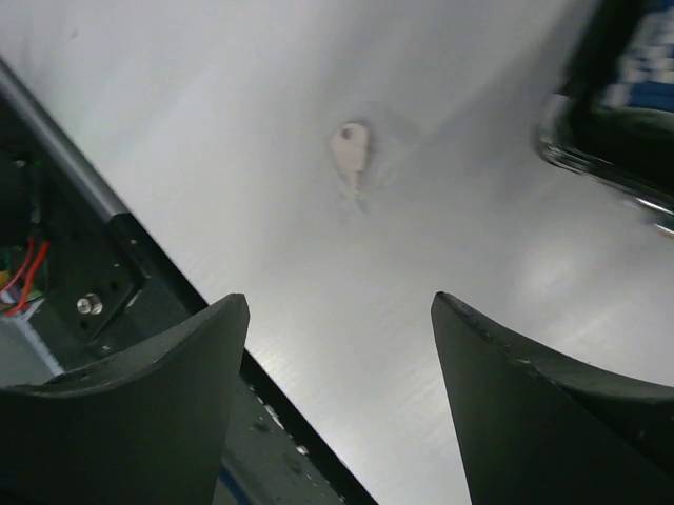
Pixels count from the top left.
Depth-wise, how much farther is the point at (47, 176) than the point at (412, 445)? Measure in centimeters.
approximately 3.8 centimetres

